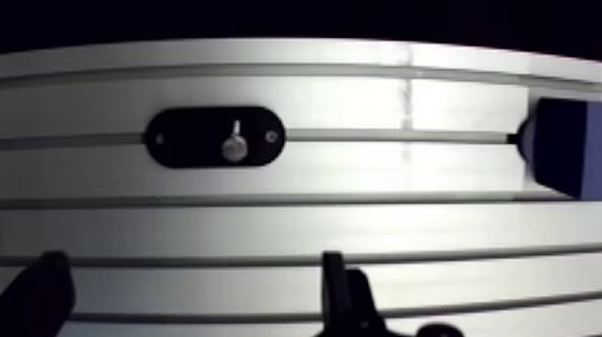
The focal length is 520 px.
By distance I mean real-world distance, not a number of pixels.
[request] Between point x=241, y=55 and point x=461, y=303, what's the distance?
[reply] Just about 27.9cm.
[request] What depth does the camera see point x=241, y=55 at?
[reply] Roughly 38.3cm from the viewpoint.
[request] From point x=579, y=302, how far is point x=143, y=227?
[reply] Just about 41.1cm.
